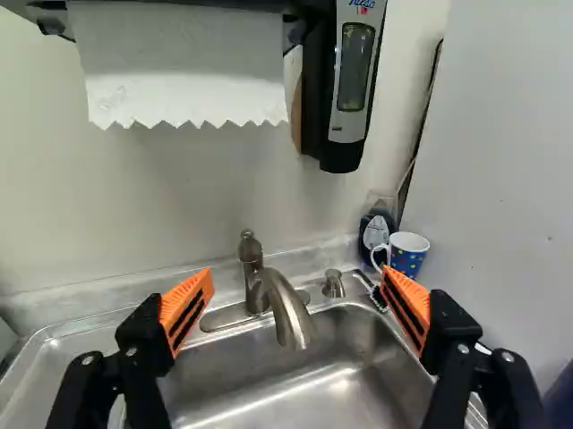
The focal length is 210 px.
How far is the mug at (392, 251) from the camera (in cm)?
50.1
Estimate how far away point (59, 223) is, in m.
0.391
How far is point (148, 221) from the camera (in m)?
0.445
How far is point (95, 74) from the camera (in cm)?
19.3
